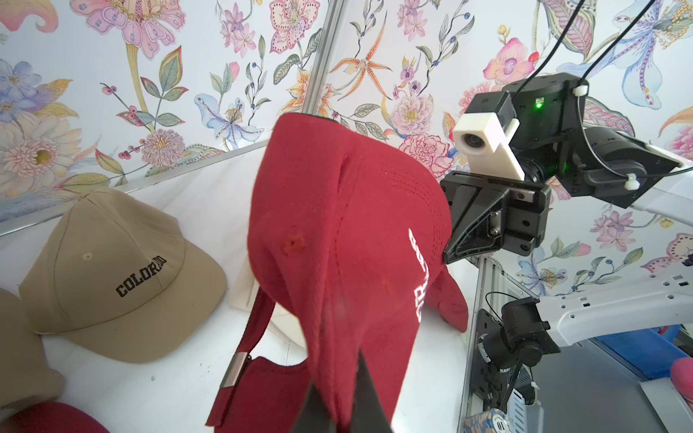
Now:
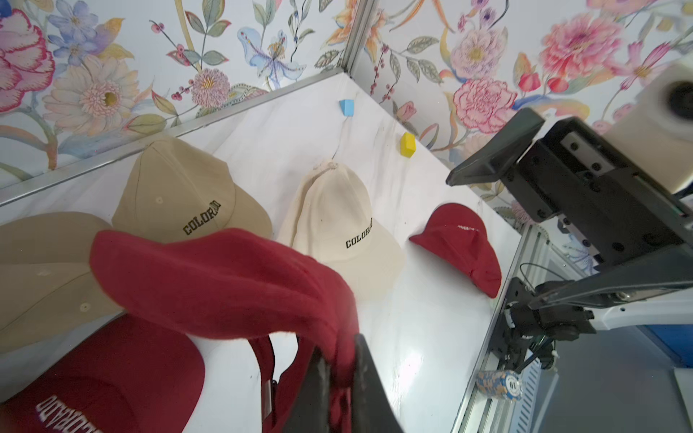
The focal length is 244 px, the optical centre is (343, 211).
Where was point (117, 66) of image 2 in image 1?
[57, 124]
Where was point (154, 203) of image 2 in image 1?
[81, 260]
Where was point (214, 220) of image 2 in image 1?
[157, 277]
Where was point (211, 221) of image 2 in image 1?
[152, 279]
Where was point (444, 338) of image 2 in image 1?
[424, 385]
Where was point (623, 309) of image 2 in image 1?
[572, 316]
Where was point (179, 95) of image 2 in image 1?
[127, 154]
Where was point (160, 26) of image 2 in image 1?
[112, 89]
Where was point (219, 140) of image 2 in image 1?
[169, 197]
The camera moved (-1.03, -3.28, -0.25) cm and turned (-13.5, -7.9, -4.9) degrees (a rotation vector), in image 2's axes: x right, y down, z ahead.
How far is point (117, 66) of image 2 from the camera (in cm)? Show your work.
Same point in image 1: (57, 124)
Lens distortion: small, but non-square pixels can throw off triangulation
Depth ≈ 38.4 cm
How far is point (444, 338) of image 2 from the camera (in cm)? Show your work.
Same point in image 1: (424, 385)
Lens distortion: small, but non-square pixels can throw off triangulation
Depth ≈ 46.8 cm
